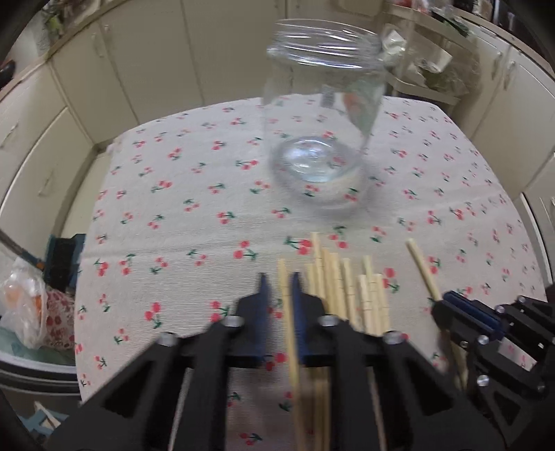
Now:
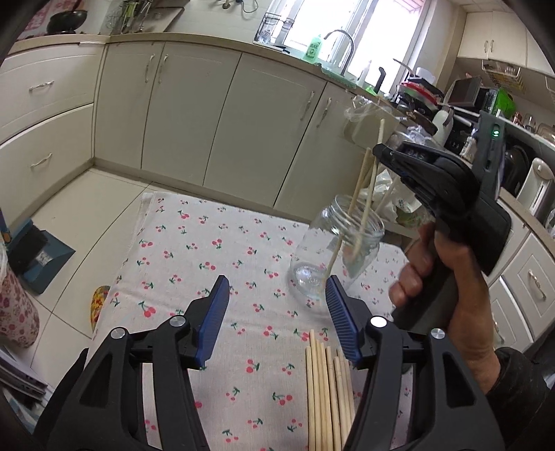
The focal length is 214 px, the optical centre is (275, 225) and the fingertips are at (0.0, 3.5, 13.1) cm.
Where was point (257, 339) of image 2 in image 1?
[225, 267]
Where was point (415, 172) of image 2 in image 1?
out of view
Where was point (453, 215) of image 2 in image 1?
out of view
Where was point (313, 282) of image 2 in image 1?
[314, 160]
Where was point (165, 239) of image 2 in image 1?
[119, 179]
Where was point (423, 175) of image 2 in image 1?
out of view
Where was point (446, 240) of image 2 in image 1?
out of view
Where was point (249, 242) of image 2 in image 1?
[215, 136]
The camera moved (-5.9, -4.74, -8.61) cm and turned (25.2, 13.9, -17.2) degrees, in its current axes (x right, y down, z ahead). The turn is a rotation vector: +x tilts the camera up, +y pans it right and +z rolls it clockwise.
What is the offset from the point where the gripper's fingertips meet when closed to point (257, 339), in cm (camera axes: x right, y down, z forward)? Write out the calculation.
In image 1: (225, 267)
Lens distortion: large, but it mostly cancels out here
Corrected for the turn = (225, 267) rotated by (-25.2, -13.9, 17.2) degrees = (117, 359)
Shift in x = 117 - 257 = -140 px
Pixels from centre = 117 - 275 = -158 px
Depth = (focal length * move right - pixels from centre * move ahead) / shift = (214 * (-5.9) - (-158) * (-8.61)) / (-140) = (-1262.6 - 1360.38) / (-140) = -2622.98 / (-140) = 18.7 cm
Right of the camera ~ -1.8 cm
Down from the camera ~ 11.1 cm
Offset = (right, down, depth) - fingertips = (-1.8, 11.1, 18.7) - (0.0, 3.5, 13.1) = (-1.8, 7.6, 5.6) cm
Between the fingers? no
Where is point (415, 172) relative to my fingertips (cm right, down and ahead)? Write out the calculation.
In image 1: out of view, so can't triangulate
Depth ~ 15.3 cm
Right of the camera ~ 12.2 cm
Down from the camera ~ -4.7 cm
Offset = (right, down, depth) - fingertips = (12.2, -4.7, 15.3) - (0.0, 3.5, 13.1) = (12.2, -8.2, 2.2) cm
Between the fingers? no
